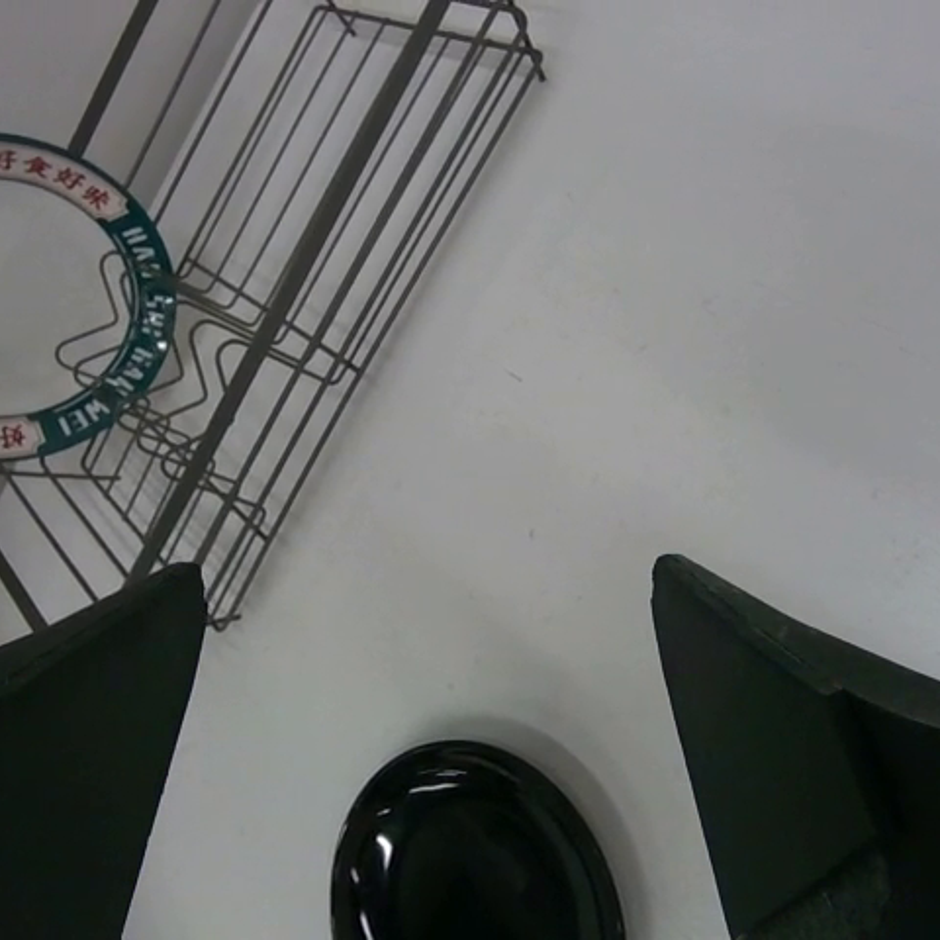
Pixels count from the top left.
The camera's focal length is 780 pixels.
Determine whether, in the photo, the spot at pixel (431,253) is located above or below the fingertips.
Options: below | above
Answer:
above
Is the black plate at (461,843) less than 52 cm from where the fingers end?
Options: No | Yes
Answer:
Yes
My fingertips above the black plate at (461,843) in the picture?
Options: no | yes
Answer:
yes
